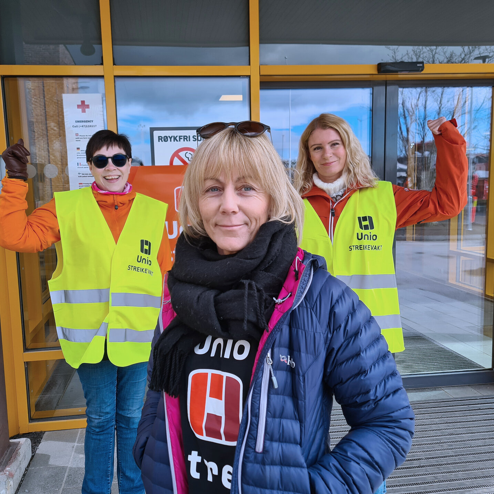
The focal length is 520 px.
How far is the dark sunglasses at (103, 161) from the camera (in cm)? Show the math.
Edge pixels: (90, 160), (129, 158)
Real size: about 15.3 cm
Apparent size = sqrt((129 - 90)^2 + (160 - 158)^2) = 39 px
Depth = focal length * real size / apparent size = 520 * 15.3 / 39 = 204.0 cm
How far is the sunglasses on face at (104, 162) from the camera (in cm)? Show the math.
Edge pixels: (89, 160), (129, 158)
Real size: about 15.5 cm
Apparent size = sqrt((129 - 89)^2 + (160 - 158)^2) = 40 px
Depth = focal length * real size / apparent size = 520 * 15.5 / 40 = 201.5 cm
